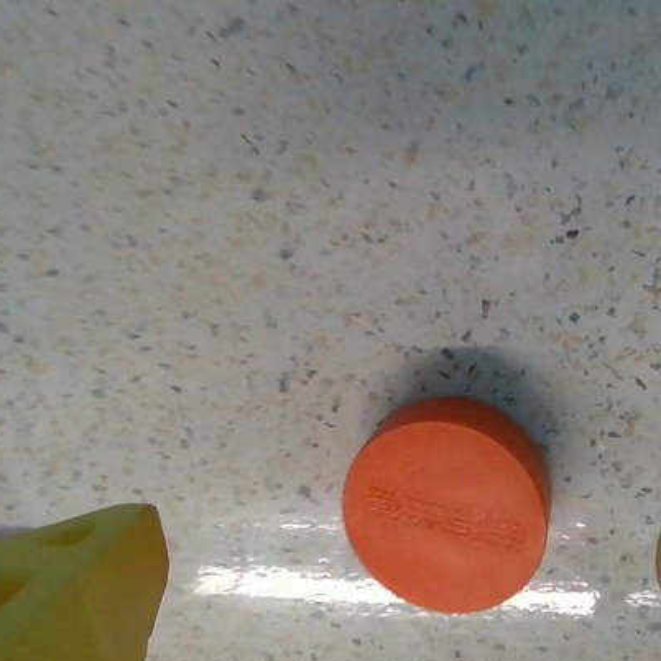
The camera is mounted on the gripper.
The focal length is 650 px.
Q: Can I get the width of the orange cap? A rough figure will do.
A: 5 centimetres
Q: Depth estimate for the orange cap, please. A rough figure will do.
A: 15 centimetres
